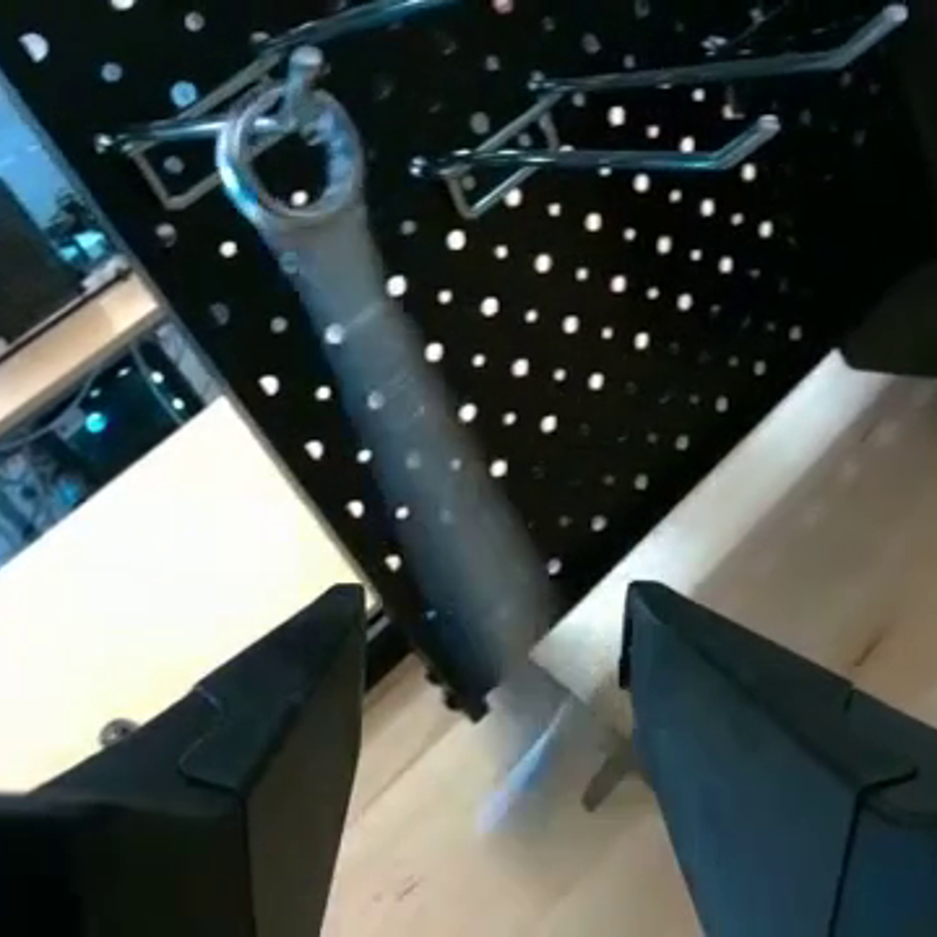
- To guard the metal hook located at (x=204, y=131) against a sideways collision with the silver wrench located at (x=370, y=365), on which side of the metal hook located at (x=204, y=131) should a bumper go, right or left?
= right
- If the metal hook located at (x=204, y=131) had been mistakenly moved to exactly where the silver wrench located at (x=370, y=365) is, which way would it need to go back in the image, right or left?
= left
